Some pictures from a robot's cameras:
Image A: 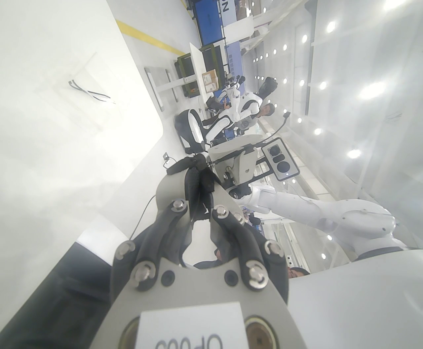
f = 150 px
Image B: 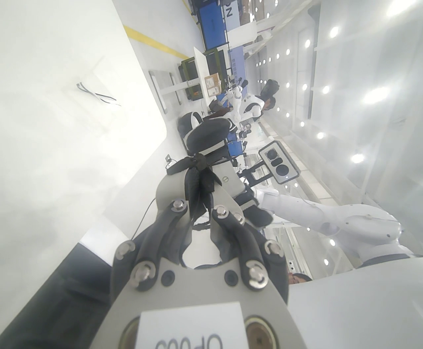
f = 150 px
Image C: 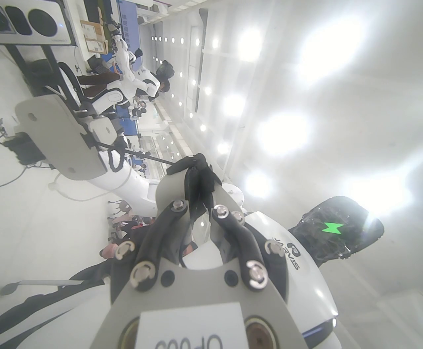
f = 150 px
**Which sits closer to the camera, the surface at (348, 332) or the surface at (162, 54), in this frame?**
The surface at (348, 332)

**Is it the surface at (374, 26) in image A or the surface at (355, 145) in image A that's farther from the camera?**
The surface at (355, 145) in image A

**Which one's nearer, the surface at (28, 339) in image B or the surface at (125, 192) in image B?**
The surface at (28, 339) in image B

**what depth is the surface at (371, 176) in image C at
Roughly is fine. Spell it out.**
Two hundred forty-three centimetres

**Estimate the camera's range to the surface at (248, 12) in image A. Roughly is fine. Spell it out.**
Four hundred ninety-one centimetres

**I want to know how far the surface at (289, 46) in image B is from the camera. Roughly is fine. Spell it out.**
Five hundred sixteen centimetres

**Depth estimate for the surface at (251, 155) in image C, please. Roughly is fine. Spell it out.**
Four hundred fifty centimetres

